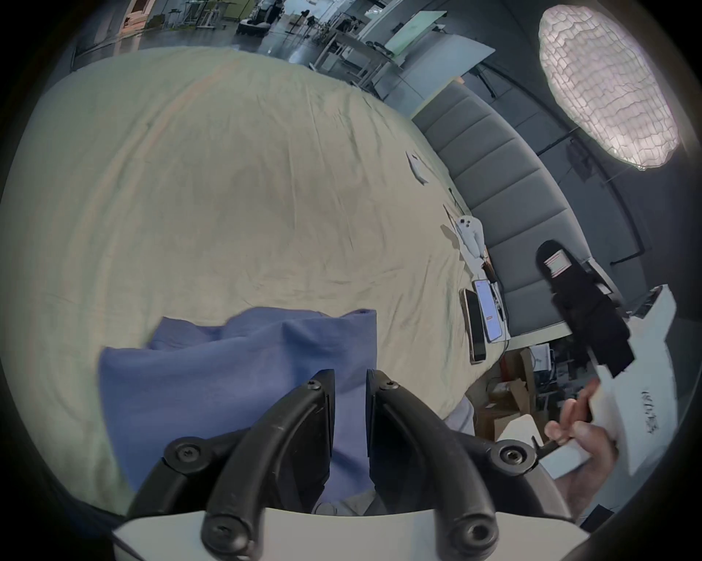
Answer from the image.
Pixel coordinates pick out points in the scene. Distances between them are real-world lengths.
Distance of the spot at pixel [245, 251] relative to the spot at pixel [294, 198]?
9.9 cm
Looking from the camera, how much further away is the spot at pixel [245, 251] than the spot at pixel [171, 262]?
4.6 cm
Give me the range from the camera to the spot at pixel [506, 169].
51.7 cm
What's the range from the camera to the spot at pixel [464, 213]?
61.0 cm
